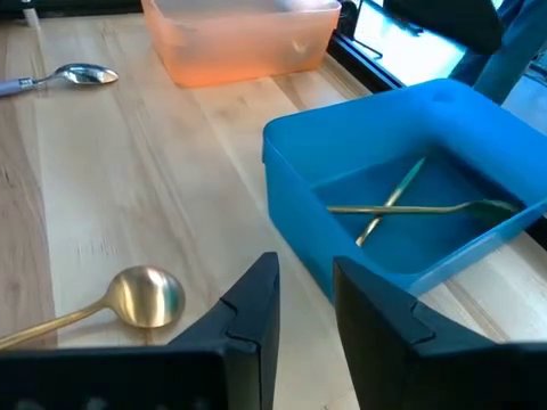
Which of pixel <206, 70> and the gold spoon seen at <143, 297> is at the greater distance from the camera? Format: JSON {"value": "pixel <206, 70>"}
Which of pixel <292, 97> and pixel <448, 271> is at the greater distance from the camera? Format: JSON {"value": "pixel <292, 97>"}
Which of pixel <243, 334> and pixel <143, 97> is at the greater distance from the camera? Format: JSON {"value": "pixel <143, 97>"}
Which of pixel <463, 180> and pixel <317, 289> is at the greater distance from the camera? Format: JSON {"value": "pixel <463, 180>"}
